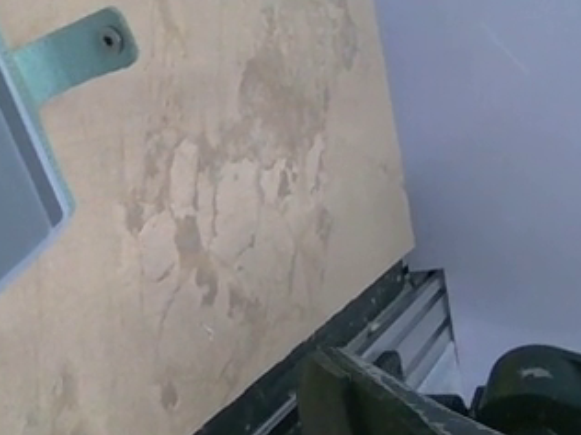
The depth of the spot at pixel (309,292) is 51.8 centimeters.
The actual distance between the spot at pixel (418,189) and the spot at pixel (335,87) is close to 21.7 centimeters.
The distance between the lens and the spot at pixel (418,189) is 79.8 centimeters.
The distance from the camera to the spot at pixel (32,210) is 25.9 centimeters.
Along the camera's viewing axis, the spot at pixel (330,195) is 57.2 centimeters out.
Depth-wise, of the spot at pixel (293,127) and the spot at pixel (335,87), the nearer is the spot at pixel (293,127).
